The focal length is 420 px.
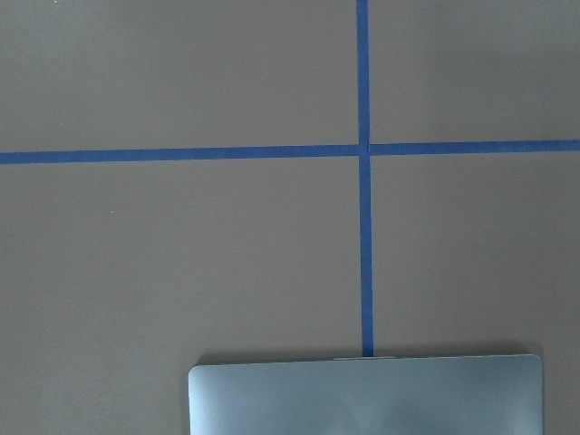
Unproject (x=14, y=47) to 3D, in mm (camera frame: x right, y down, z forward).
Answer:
(-245, -153, 372)

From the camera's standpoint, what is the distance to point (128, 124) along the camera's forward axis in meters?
0.373

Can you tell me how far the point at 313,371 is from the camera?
1.203ft

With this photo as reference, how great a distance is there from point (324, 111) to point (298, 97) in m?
0.026

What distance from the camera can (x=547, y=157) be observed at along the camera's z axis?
37.0 cm

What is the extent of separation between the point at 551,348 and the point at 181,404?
0.336 meters

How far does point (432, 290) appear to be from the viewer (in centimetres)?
37.5

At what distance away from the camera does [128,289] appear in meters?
0.378

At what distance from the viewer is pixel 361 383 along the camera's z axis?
0.366 meters

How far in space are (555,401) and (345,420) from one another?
0.192 m

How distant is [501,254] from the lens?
1.225ft

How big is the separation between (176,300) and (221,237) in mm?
70

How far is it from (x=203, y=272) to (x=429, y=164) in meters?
0.222

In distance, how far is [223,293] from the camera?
1.237 ft

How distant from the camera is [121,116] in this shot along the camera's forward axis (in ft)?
1.223

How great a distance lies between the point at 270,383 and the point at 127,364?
131 mm

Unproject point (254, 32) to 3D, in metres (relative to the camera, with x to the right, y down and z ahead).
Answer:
(-0.031, -0.164, 0.369)

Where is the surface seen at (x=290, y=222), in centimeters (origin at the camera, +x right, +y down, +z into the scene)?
(0.0, 0.3, 37.4)
